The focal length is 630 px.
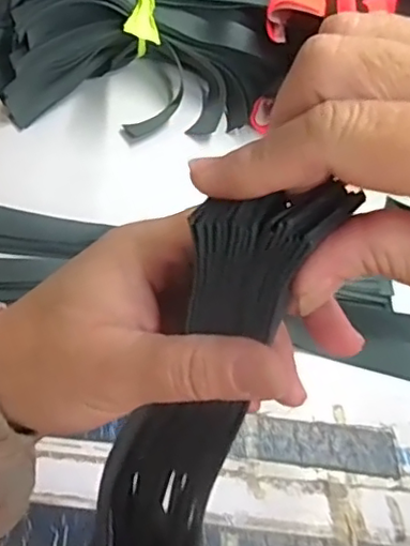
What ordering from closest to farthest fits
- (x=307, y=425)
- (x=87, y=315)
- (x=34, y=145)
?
(x=87, y=315)
(x=307, y=425)
(x=34, y=145)

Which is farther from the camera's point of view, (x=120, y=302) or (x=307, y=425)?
(x=307, y=425)

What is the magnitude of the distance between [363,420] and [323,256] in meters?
0.478

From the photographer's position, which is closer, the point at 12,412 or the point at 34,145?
the point at 12,412

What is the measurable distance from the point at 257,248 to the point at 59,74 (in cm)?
72.2

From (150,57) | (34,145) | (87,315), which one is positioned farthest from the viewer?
(150,57)

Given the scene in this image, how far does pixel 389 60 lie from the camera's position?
164 millimetres

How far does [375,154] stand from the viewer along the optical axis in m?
0.159

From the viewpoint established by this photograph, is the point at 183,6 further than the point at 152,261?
Yes

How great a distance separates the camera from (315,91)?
0.170 metres

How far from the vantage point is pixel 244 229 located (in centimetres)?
18.1

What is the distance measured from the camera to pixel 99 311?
0.219m

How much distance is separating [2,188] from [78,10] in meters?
0.273

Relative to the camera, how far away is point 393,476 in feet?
2.003

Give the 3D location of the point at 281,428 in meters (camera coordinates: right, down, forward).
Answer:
(0.065, 0.136, 0.618)

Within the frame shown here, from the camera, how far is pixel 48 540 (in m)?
0.537

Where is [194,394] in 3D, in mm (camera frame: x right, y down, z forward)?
(-4, 37, 208)

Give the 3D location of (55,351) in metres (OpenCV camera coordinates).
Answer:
(-0.052, 0.027, 0.219)

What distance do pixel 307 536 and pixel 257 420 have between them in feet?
0.320

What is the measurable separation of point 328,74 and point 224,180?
0.040 meters

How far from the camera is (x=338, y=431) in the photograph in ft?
2.056

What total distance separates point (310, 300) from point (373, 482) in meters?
0.453

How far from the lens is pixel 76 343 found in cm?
21.5
